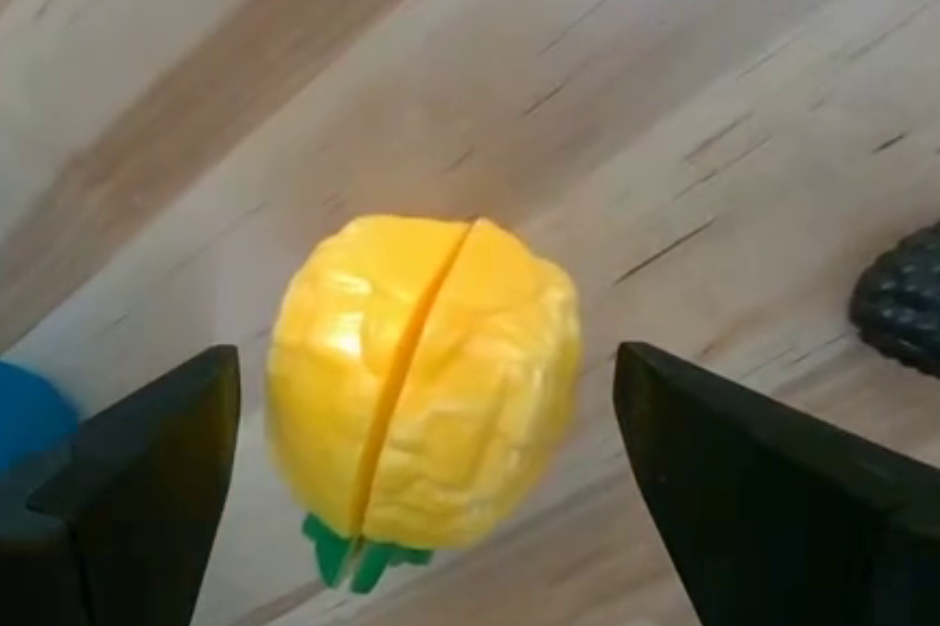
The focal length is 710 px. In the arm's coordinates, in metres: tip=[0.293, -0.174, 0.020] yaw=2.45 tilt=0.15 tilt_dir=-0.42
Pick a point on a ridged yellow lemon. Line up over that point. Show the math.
Ridged yellow lemon: at (419, 399)
Spot straight below the gripper: (436, 371)
Error right in the picture ≈ -0.002 m
Error up in the picture ≈ 0.007 m (as if seen from straight overhead; perspective puts the point's pixel below the landing spot)
Picture right, in the arm's axes = (cos(yaw), sin(yaw)) = (cos(2.45), sin(2.45)) = (-0.770, 0.638)
Picture up, in the arm's axes = (-sin(yaw), cos(yaw)) = (-0.638, -0.770)
Move = error right · picture right + error up · picture up = -0.002 · (-0.770, 0.638) + 0.007 · (-0.638, -0.770) = (-0.003, -0.007) m
New position = tip + move = (0.293, -0.174) + (-0.003, -0.007) = (0.290, -0.181) m
Distance to move = √((-0.003)² + (-0.007)²) = 0.008 m
Lined up to begin with (within 0.02 m)? 0.008 < 0.02, so yes
